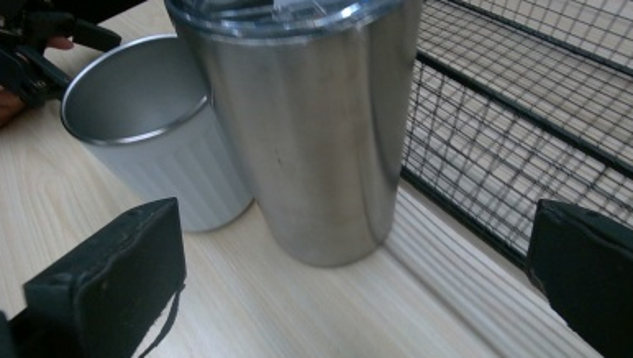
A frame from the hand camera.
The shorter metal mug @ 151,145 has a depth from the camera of 17.0 cm.
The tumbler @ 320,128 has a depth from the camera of 13.1 cm.
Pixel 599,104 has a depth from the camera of 27.5 cm.
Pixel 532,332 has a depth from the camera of 19.1 cm.
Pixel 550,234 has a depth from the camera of 7.7 cm.
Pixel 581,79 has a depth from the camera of 29.2 cm.
